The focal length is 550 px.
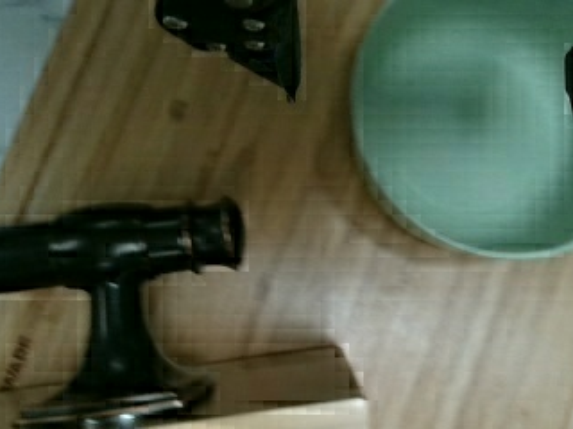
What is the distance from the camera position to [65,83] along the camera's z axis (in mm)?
259

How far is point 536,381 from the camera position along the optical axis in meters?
0.242

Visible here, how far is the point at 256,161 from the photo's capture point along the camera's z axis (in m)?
0.255

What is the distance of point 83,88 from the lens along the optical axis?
0.259 meters

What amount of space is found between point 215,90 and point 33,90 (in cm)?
8.2

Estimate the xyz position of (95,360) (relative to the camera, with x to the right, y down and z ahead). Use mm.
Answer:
(-57, 44, 172)

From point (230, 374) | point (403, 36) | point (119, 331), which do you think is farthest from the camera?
point (403, 36)

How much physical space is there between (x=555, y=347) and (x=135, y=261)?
0.609 feet

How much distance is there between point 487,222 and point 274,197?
9.7 centimetres

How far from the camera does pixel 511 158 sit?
0.812 ft

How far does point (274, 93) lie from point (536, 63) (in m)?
0.121

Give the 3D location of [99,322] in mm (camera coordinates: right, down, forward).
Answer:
(-58, 34, 177)

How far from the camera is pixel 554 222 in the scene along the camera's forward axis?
0.741 feet

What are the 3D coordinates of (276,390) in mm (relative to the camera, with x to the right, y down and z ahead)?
(-3, 54, 171)

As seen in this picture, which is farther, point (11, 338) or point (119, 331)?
point (11, 338)

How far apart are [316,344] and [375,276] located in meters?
0.040

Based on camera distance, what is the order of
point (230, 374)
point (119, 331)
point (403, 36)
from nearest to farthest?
1. point (119, 331)
2. point (230, 374)
3. point (403, 36)

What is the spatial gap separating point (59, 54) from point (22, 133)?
4.0 cm

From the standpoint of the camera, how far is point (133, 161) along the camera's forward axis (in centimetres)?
25.6

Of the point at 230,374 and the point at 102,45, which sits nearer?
the point at 230,374

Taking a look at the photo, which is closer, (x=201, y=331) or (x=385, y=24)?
(x=385, y=24)

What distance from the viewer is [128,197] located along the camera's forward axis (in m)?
0.255

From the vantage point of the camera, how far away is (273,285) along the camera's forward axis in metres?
0.251
